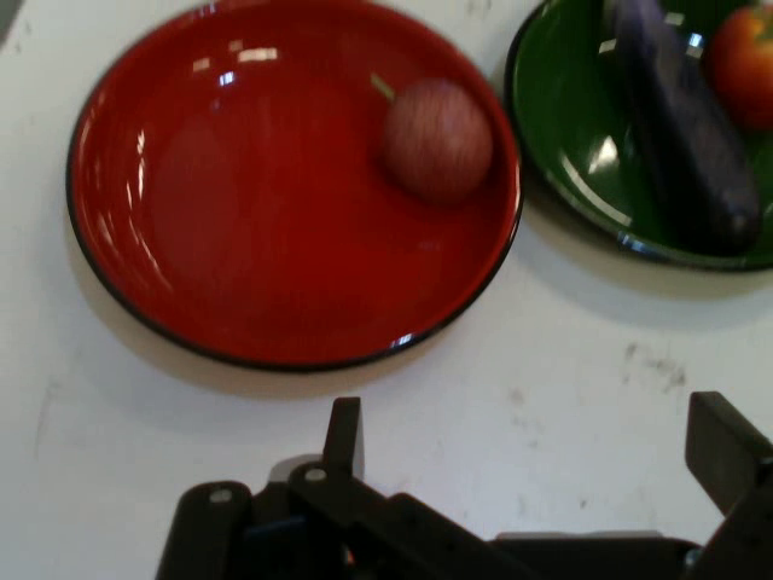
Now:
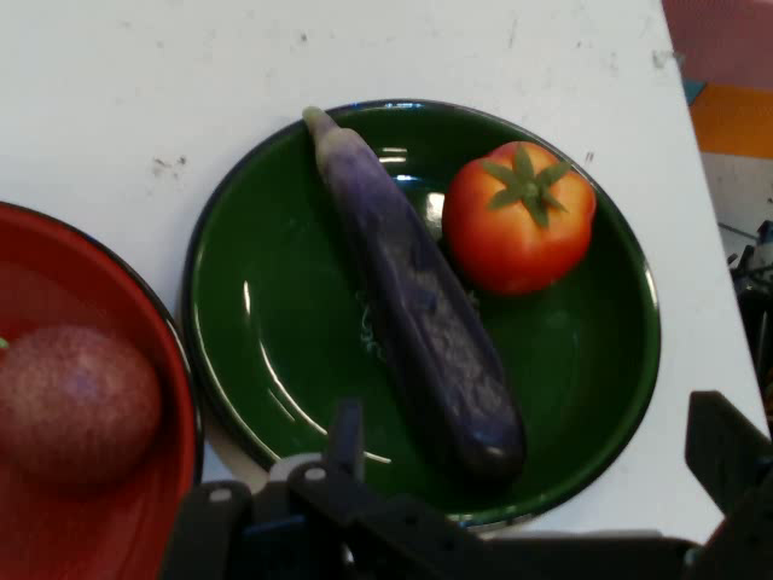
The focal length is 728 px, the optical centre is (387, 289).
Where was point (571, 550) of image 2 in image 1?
on the gripper
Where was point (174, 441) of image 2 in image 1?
[500, 179]
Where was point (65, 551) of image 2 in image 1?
[415, 244]
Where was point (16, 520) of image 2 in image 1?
[381, 220]
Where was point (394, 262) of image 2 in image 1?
[667, 83]
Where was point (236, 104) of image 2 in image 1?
out of view
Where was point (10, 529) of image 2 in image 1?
[378, 225]
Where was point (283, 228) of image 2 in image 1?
[568, 60]
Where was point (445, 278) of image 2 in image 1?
[707, 99]
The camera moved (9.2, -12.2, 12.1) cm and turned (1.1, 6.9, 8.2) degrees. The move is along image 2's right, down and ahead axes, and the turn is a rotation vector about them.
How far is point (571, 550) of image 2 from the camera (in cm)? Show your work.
Same point in image 1: it moves with the camera, so can't triangulate
Estimated depth ≈ 10.6 cm
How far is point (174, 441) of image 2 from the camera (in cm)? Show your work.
Same point in image 1: (500, 179)
Lens distortion: small
Corrected for the turn = (500, 179) rotated by (-1.1, -6.9, -8.2) degrees = (396, 186)
Parallax in y = 186 − 441 = -255 px
Pixels from centre = 186 − 289 = -103 px
Depth = (focal length × move down − pixels from centre × move ahead) / parallax = (728 × (-12.2) − (-103) × 12.1) / (-255) = (-8881.6 − (-1246.3)) / (-255) = -7635.3 / (-255) = 29.9 cm
